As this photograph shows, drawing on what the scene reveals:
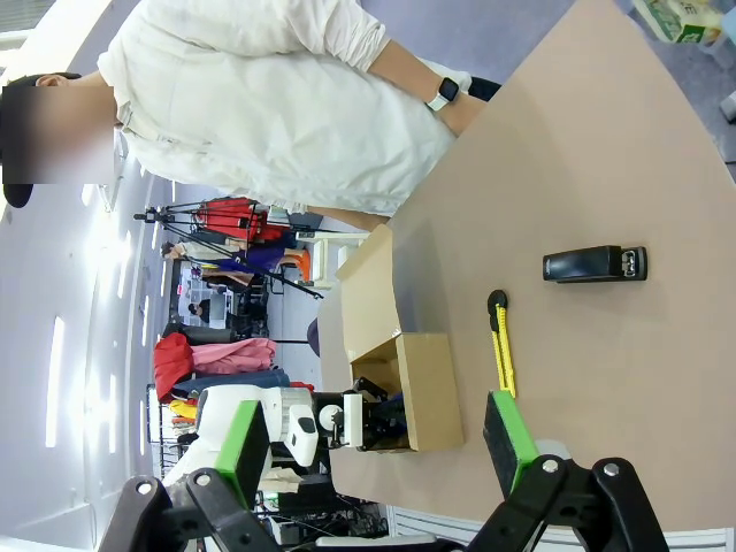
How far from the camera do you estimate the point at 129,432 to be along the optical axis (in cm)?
553.5

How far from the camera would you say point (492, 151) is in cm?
56.6

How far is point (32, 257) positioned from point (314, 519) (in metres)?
3.299

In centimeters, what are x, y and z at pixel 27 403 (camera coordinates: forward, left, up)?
(223.7, 251.8, -87.7)

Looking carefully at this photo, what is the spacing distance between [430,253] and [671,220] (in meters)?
0.445

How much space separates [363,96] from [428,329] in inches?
16.68

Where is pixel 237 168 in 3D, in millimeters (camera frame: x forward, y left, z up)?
(733, 244, 216)

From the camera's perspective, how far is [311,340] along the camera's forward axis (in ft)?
6.136

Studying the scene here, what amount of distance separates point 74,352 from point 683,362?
451.7cm

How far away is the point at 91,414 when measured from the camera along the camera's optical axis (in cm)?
379.6

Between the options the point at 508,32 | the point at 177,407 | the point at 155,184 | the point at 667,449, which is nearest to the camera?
the point at 667,449

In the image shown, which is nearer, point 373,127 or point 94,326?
point 373,127

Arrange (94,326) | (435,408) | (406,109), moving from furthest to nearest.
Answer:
1. (94,326)
2. (406,109)
3. (435,408)

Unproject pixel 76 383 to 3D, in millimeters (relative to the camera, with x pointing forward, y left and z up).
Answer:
(3418, 2961, -1008)

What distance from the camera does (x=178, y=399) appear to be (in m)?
2.043

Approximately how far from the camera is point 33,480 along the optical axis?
2101mm

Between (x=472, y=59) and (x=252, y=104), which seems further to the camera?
(x=472, y=59)

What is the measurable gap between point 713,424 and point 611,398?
0.125 m

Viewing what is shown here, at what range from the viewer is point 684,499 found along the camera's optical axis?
26.7 cm

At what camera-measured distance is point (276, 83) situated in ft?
2.036

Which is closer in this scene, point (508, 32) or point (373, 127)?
point (373, 127)

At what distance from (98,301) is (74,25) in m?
3.173

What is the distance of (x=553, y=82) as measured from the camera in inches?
17.59
